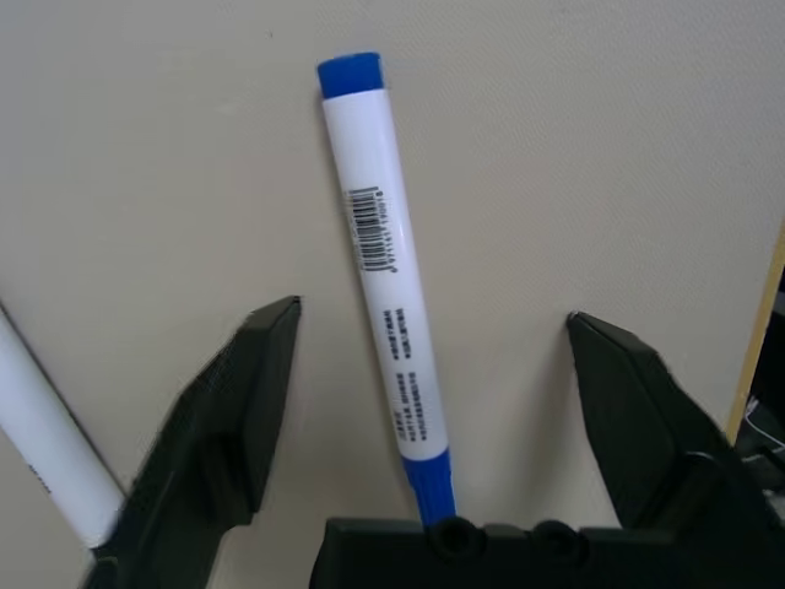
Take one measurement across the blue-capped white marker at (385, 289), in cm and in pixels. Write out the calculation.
Actual span: about 1.4 cm
Edge pixels: (365, 294), (420, 283)
Apparent span = sqrt((420 - 365)^2 + (294 - 283)^2) = 56 px
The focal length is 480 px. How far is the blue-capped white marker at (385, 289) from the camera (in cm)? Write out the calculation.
Distance from the camera = focal length * actual span / apparent span = 480 * 1.4 / 56 = 12.0 cm
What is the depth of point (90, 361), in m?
0.142
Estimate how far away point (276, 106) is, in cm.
12.0
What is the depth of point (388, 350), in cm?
13.0
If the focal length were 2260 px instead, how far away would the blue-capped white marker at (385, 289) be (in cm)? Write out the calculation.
Distance from the camera = focal length * actual span / apparent span = 2260 * 1.4 / 56 = 56.5 cm
